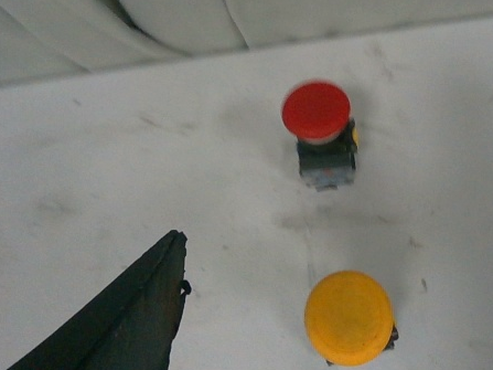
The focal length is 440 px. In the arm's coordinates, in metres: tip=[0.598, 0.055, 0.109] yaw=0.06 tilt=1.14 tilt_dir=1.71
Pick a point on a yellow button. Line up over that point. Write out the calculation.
Yellow button: pixel (350, 316)
Spot straight below the gripper: (365, 326)
Gap right in the image ≈ -0.007 m
Gap up in the image ≈ 0.004 m
Image right, in the arm's axes = (cos(yaw), sin(yaw)) = (cos(0.06), sin(0.06)) = (0.998, 0.060)
Image up, in the arm's axes = (-sin(yaw), cos(yaw)) = (-0.060, 0.998)
Move = gap right * image right + gap up * image up = -0.007 * (0.998, 0.060) + 0.004 * (-0.060, 0.998) = (-0.007, 0.004) m
Target = tip + move = (0.598, 0.055) + (-0.007, 0.004) = (0.591, 0.059) m
Length of the move = sqrt((-0.007)^2 + 0.004^2) = 0.008 m
Already lined up (within 0.02 m)? 0.008 < 0.02, so yes
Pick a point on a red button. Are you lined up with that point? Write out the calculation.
Red button: pixel (319, 131)
Spot straight below the gripper: (365, 326)
Gap right in the image ≈ -0.019 m
Gap up in the image ≈ 0.097 m
Image right, in the arm's axes = (cos(yaw), sin(yaw)) = (cos(0.06), sin(0.06)) = (0.998, 0.060)
Image up, in the arm's axes = (-sin(yaw), cos(yaw)) = (-0.060, 0.998)
Move = gap right * image right + gap up * image up = -0.019 * (0.998, 0.060) + 0.097 * (-0.060, 0.998) = (-0.025, 0.096) m
Target = tip + move = (0.598, 0.055) + (-0.025, 0.096) = (0.573, 0.151) m
Length of the move = sqrt((-0.025)^2 + 0.096^2) = 0.099 m
Lined up (within 0.02 m)? 0.099 >= 0.02, so no
